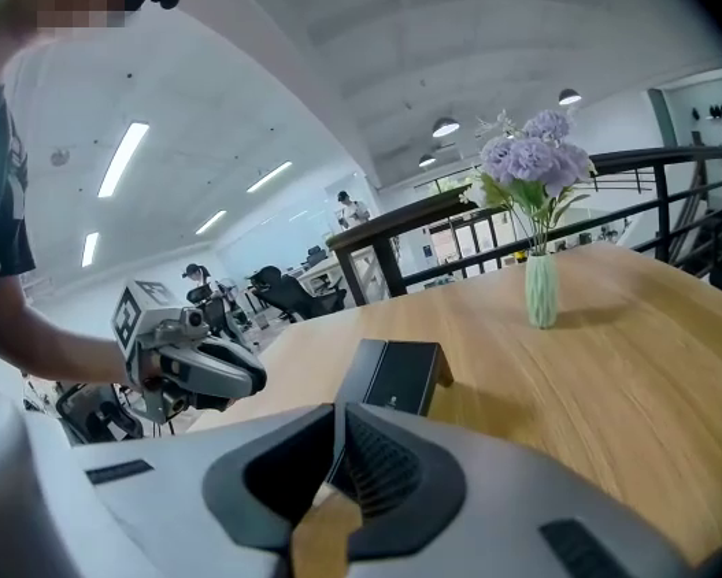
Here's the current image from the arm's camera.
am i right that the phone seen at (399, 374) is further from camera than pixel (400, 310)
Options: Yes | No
No
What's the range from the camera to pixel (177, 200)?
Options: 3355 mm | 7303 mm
3355 mm
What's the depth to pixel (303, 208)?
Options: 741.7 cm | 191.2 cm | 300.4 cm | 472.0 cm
472.0 cm
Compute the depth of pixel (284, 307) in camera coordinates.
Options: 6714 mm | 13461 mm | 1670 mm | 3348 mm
1670 mm
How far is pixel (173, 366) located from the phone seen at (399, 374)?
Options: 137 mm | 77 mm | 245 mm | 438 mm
245 mm
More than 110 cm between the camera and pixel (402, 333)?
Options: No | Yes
No
